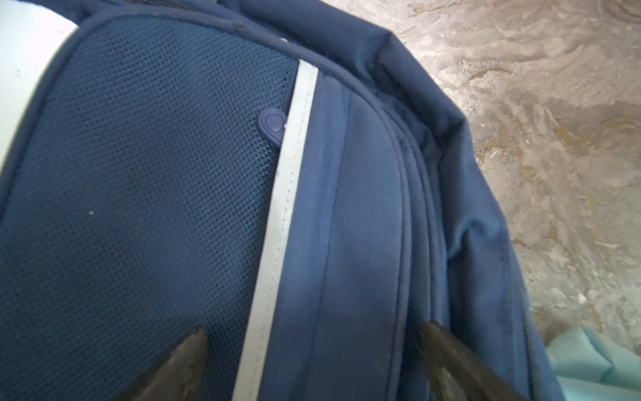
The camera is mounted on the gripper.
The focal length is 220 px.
Estimate how far from the lens the student bag at (x=364, y=226) is. Reply in plain English.
Around 4.1 inches.
